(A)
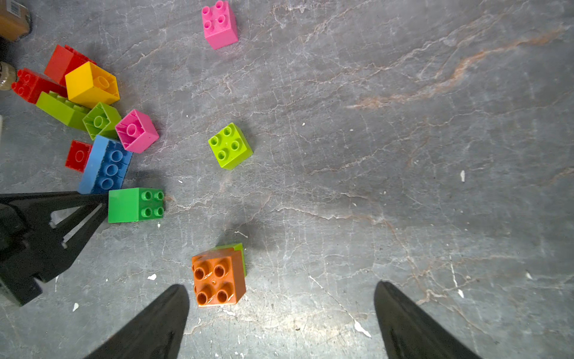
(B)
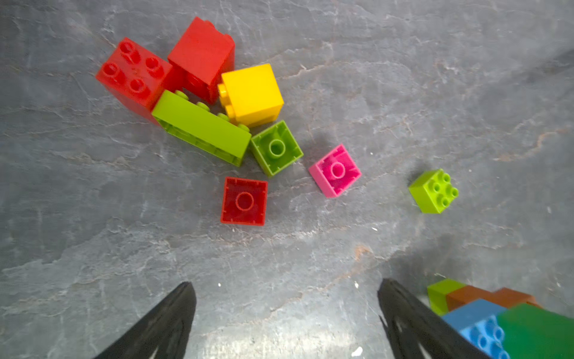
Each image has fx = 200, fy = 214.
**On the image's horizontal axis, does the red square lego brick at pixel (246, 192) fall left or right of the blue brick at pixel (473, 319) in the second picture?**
Left

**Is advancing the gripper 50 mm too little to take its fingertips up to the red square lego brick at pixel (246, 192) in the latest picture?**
Yes

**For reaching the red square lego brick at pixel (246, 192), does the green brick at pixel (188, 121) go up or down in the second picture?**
Down

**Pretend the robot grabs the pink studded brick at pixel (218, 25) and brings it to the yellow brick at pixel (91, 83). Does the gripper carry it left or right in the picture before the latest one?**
Left

